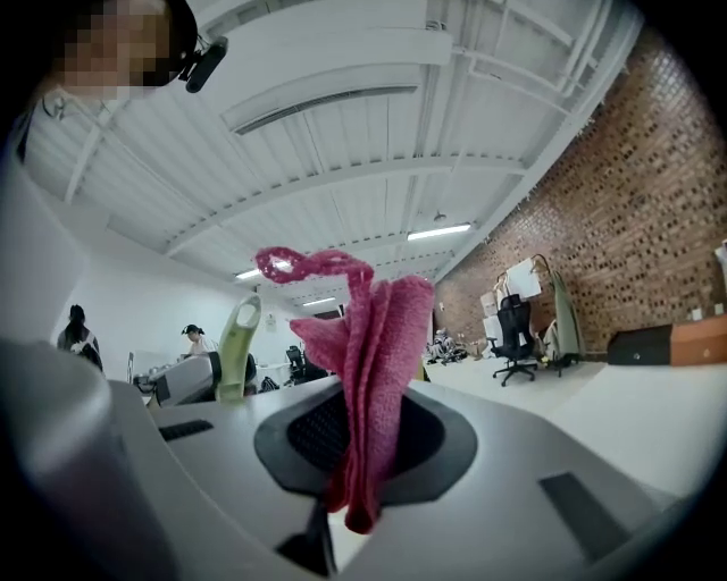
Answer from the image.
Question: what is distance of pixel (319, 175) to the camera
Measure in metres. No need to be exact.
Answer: 1.74

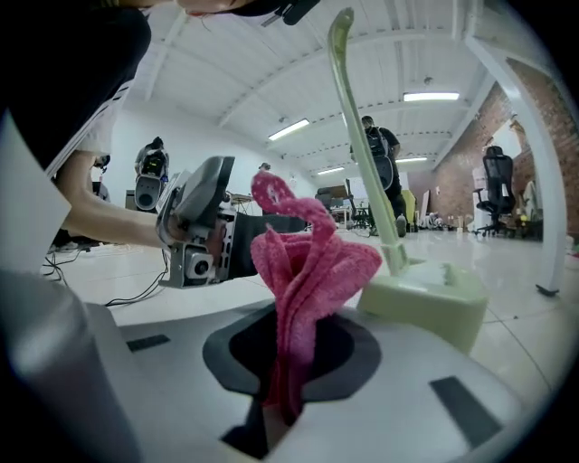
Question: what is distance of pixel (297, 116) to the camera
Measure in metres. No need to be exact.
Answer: 2.85

